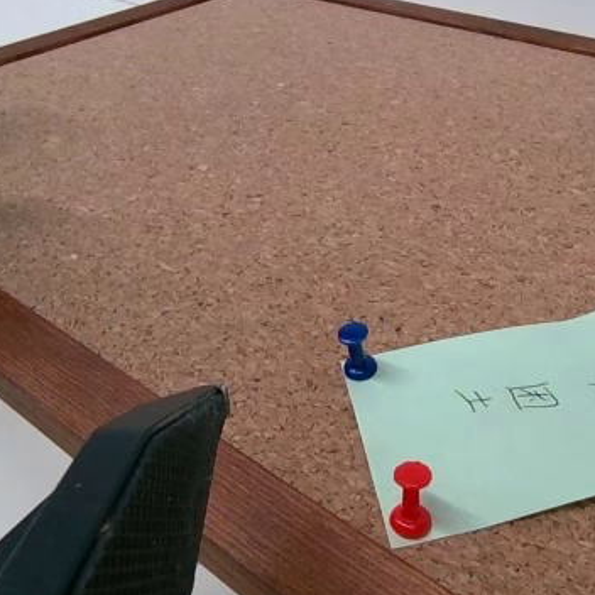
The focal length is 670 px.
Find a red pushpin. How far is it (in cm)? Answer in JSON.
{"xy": [409, 501], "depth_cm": 11.8}
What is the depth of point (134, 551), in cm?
6.7
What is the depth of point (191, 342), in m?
0.161
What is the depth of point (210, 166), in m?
0.227
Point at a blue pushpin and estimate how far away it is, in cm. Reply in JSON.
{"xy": [355, 349], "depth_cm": 14.6}
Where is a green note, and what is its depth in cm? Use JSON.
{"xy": [529, 411], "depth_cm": 14.0}
